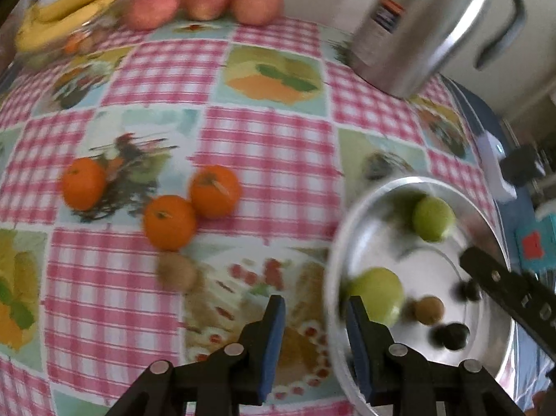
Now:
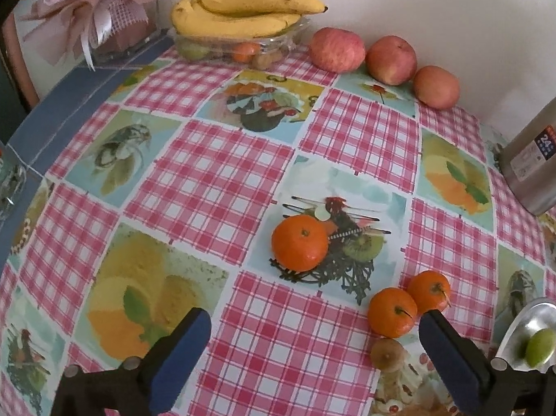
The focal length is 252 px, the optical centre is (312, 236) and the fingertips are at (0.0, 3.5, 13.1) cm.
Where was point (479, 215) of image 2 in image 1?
[302, 103]
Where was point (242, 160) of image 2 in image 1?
[57, 137]
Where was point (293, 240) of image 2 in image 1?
[68, 182]
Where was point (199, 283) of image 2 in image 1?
[32, 251]
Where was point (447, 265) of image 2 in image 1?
[254, 159]
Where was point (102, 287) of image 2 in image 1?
out of view
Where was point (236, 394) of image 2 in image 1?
[69, 345]
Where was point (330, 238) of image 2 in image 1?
[116, 171]
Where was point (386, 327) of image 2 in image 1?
[156, 238]
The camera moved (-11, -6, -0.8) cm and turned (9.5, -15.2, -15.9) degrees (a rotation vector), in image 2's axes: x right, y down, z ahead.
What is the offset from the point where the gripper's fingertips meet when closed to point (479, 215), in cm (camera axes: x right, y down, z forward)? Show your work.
Match in image 1: (302, 103)
Lens distortion: too large to triangulate
Depth ~ 24.6 cm
Right of the camera ~ 19.4 cm
Down from the camera ~ -2.5 cm
From the fingertips = (right, down, depth) - fingertips = (19.4, -2.5, 24.6) - (0.0, 3.5, 13.1) = (19.4, -6.0, 11.5) cm
Between the fingers? no
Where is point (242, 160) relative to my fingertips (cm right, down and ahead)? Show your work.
Match in image 1: (57, 137)
Lens distortion: too large to triangulate
Depth ~ 21.8 cm
Right of the camera ~ -6.5 cm
Down from the camera ~ -7.0 cm
From the fingertips = (right, down, depth) - fingertips = (-6.5, -7.0, 21.8) - (0.0, 3.5, 13.1) = (-6.5, -10.5, 8.7) cm
Between the fingers? no
